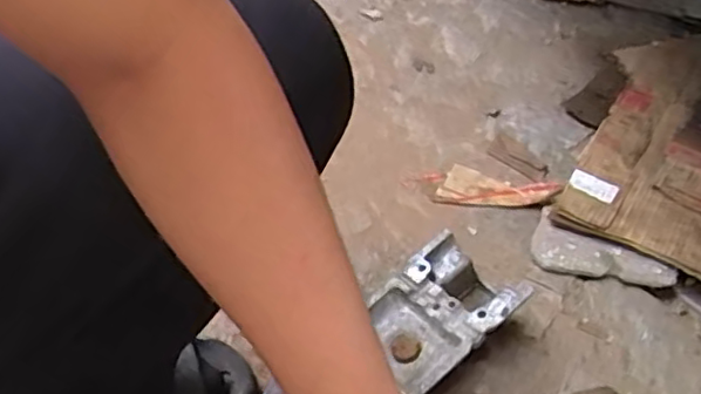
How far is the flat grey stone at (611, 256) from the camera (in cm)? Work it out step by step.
Edges: (540, 216), (676, 284)
True size ≈ 20.2 cm
Size in the image = √((676 − 540)² + (284 − 216)²) = 152 px
Focal length ≈ 710 px
Depth = focal length × true size ÷ size in the image = 710 × 20.2 ÷ 152 = 94.4 cm
